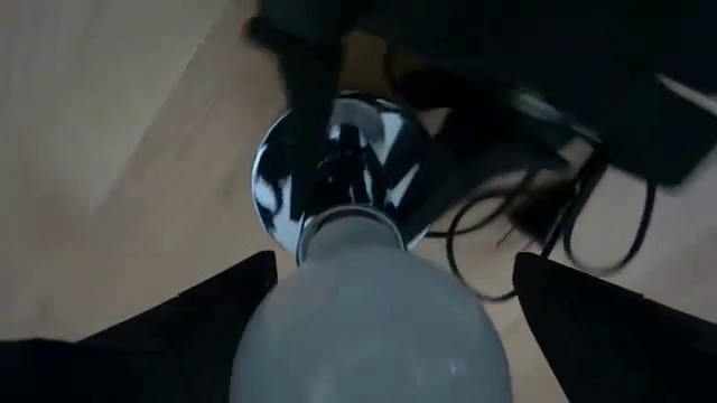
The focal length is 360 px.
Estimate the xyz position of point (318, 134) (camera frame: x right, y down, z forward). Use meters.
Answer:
(-0.016, -0.029, 0.153)

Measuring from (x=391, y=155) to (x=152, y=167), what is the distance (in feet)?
0.46

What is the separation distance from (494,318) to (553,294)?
22.8 centimetres

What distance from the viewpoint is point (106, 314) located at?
0.24 meters

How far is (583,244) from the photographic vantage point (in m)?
0.28

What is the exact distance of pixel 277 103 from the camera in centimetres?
20.7

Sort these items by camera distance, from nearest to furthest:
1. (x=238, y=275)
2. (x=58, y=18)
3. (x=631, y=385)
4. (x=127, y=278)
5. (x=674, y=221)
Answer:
(x=631, y=385) < (x=238, y=275) < (x=58, y=18) < (x=127, y=278) < (x=674, y=221)

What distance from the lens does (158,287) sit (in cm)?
23.8

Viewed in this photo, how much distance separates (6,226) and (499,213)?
311 mm

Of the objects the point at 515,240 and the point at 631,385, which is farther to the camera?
the point at 515,240

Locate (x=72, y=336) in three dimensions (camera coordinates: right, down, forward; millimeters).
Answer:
(-193, 91, 241)

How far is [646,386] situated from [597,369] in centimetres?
1.1

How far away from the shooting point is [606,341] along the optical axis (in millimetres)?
72

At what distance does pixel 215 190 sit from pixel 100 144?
0.216ft

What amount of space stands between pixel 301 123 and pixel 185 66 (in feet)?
0.30

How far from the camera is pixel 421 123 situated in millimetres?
186

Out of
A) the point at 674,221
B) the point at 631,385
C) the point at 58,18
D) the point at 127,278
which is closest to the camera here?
the point at 631,385

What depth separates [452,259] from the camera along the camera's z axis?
266 millimetres

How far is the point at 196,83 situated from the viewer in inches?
7.70

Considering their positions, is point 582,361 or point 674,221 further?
point 674,221

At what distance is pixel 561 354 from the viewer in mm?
85

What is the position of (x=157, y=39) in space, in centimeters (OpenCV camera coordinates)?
(-10.4, -8.4, 18.5)

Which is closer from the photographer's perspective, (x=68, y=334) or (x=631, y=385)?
(x=631, y=385)
